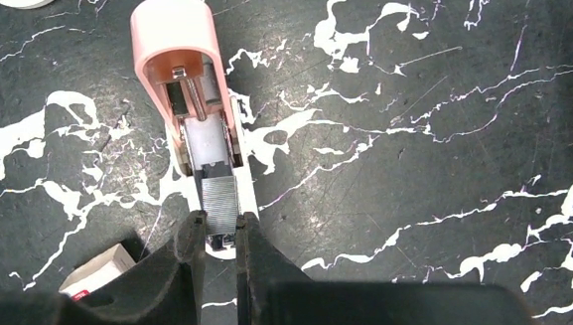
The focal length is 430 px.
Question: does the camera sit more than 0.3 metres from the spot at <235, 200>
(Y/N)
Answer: N

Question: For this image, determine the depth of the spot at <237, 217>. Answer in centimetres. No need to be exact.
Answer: 14 centimetres

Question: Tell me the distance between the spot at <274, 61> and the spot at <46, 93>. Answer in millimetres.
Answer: 93 millimetres

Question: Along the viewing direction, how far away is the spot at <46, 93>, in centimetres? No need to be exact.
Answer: 17 centimetres

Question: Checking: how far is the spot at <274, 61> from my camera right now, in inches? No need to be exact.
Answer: 7 inches

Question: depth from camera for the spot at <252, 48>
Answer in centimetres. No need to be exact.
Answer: 17 centimetres

